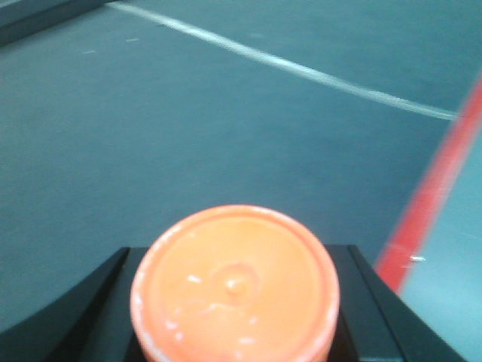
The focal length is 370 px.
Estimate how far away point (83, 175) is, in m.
0.55
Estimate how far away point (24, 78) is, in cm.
75.9
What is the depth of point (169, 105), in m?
0.67
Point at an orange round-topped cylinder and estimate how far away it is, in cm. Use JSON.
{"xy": [236, 284], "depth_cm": 8.6}
